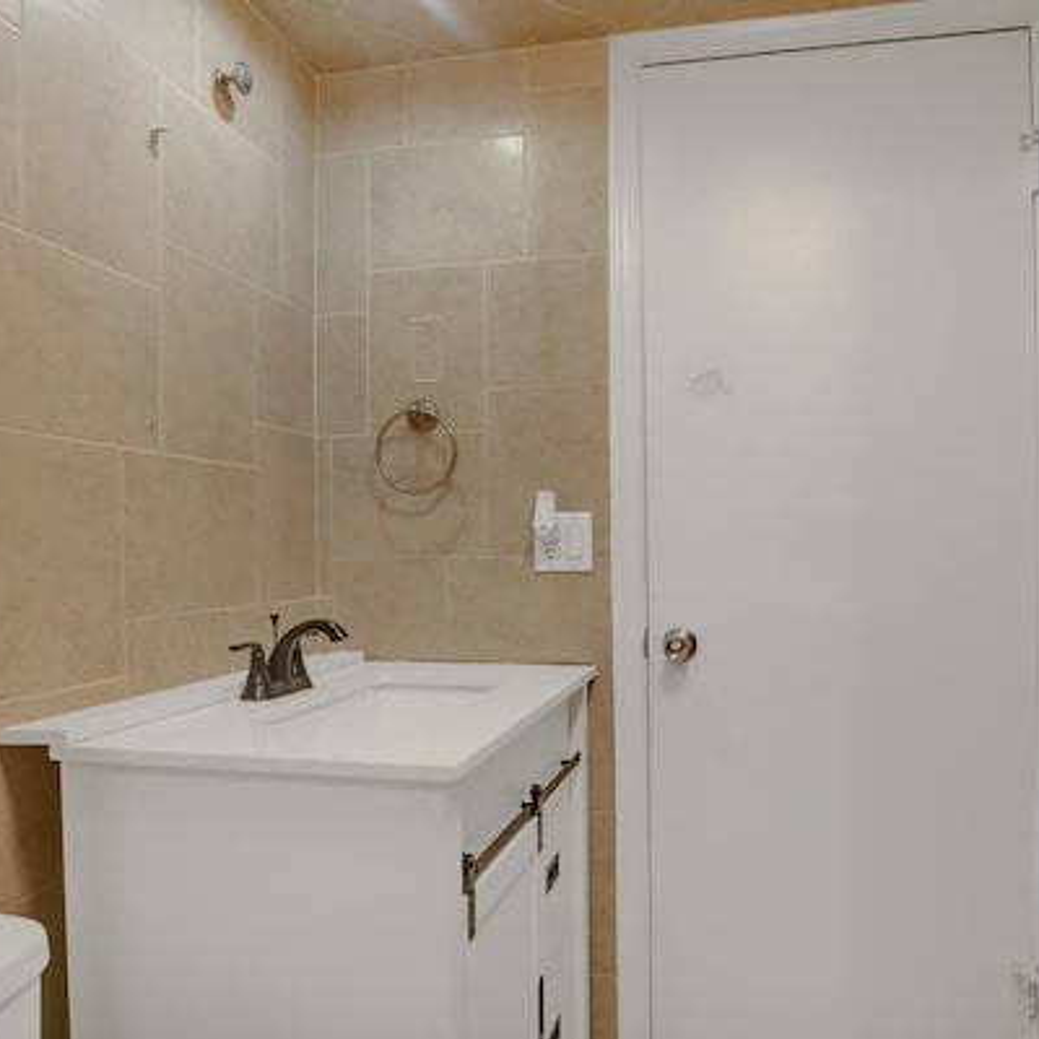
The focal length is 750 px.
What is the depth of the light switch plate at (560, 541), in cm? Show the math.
Edge pixels: (563, 511), (563, 573)
True size ≈ 13.8 cm
Apparent size = 573 − 511 = 62 px
Depth = focal length × true size / apparent size = 750 × 13.8 / 62 = 166.9 cm
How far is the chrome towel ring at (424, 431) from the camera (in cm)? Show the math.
Edge pixels: (418, 397), (418, 497)
True size ≈ 23.1 cm
Apparent size = 497 − 397 = 100 px
Depth = focal length × true size / apparent size = 750 × 23.1 / 100 = 173.2 cm
